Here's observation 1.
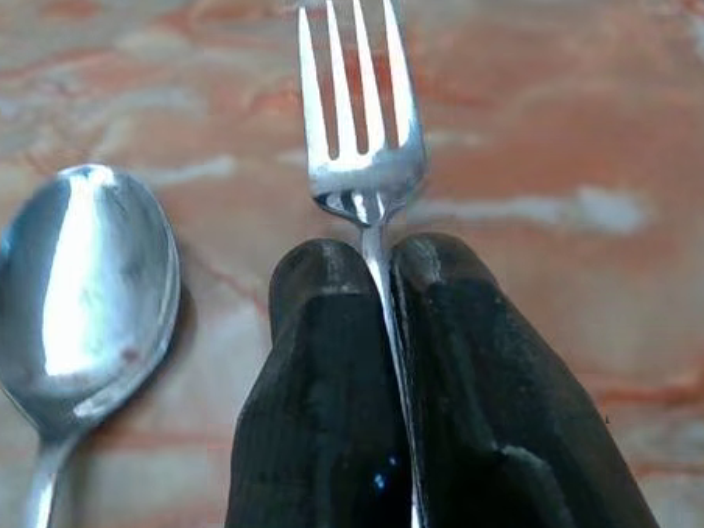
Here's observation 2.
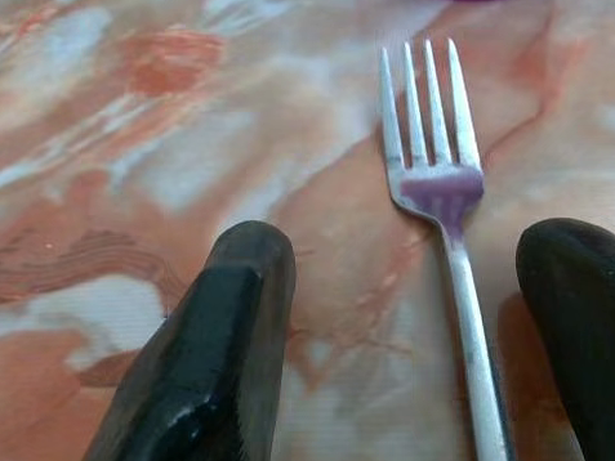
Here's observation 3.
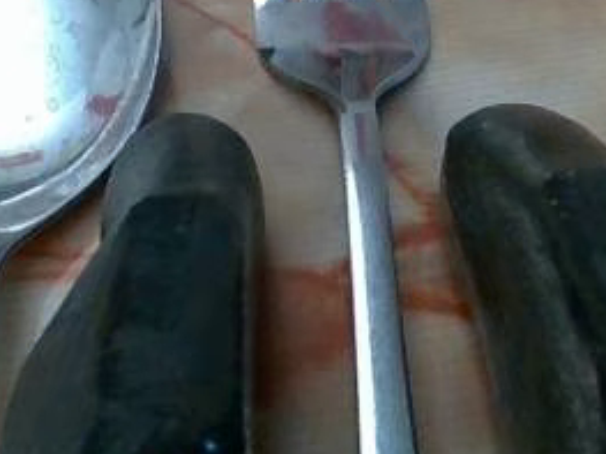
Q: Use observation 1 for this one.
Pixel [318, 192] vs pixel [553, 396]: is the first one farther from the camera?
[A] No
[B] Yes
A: B
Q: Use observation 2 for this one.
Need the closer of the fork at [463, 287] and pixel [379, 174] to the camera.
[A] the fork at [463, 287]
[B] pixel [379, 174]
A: A
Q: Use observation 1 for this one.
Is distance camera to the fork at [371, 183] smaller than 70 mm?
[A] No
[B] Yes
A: A
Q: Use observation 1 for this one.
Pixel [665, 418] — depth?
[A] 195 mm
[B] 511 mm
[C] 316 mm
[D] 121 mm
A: D
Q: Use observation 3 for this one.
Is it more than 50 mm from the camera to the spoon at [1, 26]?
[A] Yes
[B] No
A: A
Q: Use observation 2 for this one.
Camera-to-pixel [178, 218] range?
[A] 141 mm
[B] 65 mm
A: A
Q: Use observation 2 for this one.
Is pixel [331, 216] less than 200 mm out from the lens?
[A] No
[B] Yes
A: B
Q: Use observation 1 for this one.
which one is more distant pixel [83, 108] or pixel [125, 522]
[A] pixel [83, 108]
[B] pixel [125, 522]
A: A
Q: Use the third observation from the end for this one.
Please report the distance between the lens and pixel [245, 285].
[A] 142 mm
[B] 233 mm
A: A
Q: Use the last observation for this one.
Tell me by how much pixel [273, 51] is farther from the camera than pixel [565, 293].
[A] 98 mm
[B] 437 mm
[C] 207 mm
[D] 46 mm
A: D
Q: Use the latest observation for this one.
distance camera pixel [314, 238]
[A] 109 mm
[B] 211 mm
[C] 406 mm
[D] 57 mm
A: A
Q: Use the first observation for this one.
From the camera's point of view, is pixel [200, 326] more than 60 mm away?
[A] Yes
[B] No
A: A
